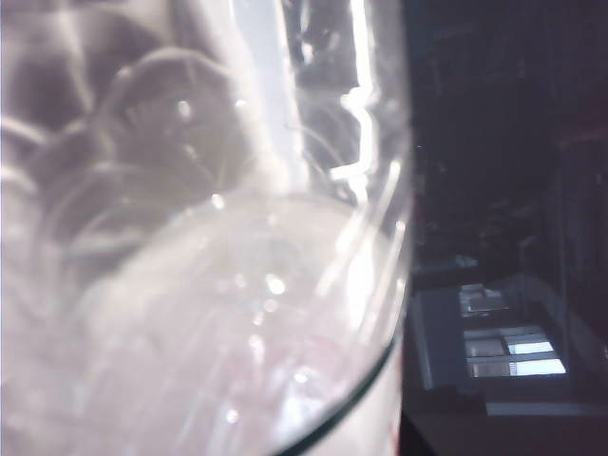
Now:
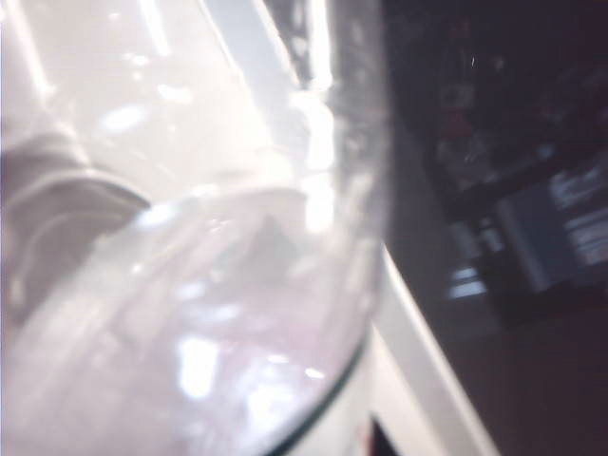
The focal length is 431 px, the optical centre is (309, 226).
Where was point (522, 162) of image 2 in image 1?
[443, 267]
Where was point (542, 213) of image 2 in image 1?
[448, 316]
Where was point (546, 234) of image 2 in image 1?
[446, 335]
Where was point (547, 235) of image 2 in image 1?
[447, 337]
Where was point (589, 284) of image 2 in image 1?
[470, 391]
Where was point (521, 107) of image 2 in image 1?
[453, 220]
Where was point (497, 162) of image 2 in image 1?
[422, 260]
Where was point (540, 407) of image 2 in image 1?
out of view
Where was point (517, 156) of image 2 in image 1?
[440, 260]
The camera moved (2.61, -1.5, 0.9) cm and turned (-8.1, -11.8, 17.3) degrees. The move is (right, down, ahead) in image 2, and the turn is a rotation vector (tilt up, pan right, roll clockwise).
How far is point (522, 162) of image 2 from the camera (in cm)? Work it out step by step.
In image 1: (443, 267)
Lens distortion: small
With the camera's turn undone = (443, 267) rotated by (8.1, 11.8, -17.3) degrees = (545, 148)
Disparity in x = 545 - 522 = 23 px
Pixels from centre = 545 - 309 = 236 px
Depth = (focal length * move right - pixels from centre * move ahead) / disparity = (431 * 2.61 - 236 * 0.9) / 23 = (1124.91 - 212.4) / 23 = 912.51 / 23 = 39.7 cm
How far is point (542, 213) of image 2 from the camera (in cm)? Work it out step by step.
In image 1: (448, 316)
Lens distortion: small
With the camera's turn undone = (448, 316) rotated by (8.1, 11.8, -17.3) degrees = (564, 197)
Disparity in x = 564 - 542 = 22 px
Pixels from centre = 564 - 309 = 255 px
Depth = (focal length * move right - pixels from centre * move ahead) / disparity = (431 * 2.61 - 255 * 0.9) / 22 = (1124.91 - 229.5) / 22 = 895.41 / 22 = 40.7 cm
